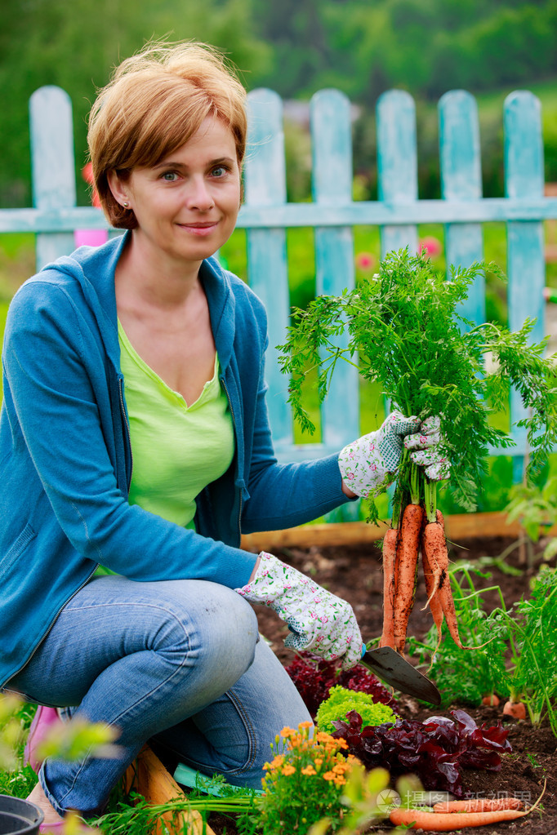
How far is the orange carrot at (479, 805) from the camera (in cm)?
207.9
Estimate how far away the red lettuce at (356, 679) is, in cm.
231.2
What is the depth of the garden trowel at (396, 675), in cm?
220.4
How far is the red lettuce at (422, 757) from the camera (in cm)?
211.1
